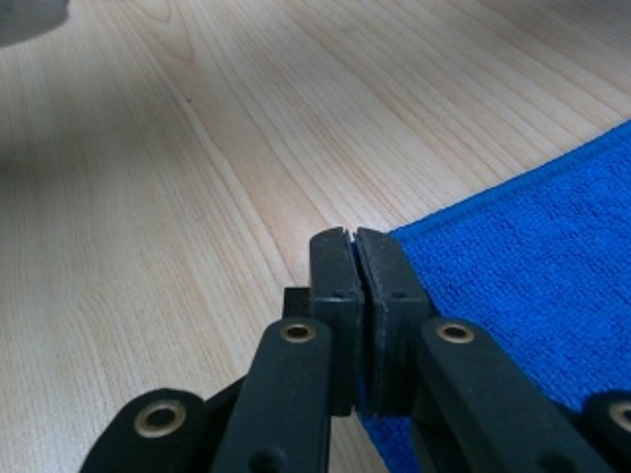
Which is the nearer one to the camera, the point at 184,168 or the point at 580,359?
the point at 580,359

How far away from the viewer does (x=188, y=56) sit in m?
0.207

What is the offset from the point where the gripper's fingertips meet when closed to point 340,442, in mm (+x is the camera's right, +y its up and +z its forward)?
(-2, -41, -13)

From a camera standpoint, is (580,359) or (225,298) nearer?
(580,359)

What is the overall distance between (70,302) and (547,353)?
0.472ft

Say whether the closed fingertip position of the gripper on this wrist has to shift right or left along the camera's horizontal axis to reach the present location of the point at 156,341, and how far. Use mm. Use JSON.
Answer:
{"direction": "left", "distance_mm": 58}

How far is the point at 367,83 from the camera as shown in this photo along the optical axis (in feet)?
0.595

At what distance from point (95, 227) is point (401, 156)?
0.117m

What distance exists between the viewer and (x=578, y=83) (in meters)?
0.167

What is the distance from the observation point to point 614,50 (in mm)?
175

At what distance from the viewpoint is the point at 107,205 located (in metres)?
0.164

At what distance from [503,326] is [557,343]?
0.039 ft

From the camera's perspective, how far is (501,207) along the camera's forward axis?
143mm

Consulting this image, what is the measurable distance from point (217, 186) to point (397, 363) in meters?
0.108

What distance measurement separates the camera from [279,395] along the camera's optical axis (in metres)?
0.057

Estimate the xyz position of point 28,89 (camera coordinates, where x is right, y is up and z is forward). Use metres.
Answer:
(-0.141, 0.073, 0.209)

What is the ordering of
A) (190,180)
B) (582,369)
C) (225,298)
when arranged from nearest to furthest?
(582,369)
(225,298)
(190,180)

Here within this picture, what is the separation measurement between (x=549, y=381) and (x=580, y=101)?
0.389ft

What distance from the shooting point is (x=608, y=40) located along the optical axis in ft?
0.584

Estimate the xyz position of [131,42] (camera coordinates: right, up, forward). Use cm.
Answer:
(-9.5, 10.0, 21.9)

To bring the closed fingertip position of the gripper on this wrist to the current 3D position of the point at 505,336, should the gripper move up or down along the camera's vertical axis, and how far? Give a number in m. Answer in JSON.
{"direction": "down", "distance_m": 0.017}

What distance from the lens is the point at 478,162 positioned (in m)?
0.154

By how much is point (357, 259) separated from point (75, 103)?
0.171 metres

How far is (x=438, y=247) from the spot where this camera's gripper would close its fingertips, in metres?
0.041

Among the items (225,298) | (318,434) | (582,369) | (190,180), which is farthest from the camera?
(190,180)

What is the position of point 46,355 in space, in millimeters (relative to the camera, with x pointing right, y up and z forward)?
(-86, -38, 135)

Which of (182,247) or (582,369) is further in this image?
(182,247)
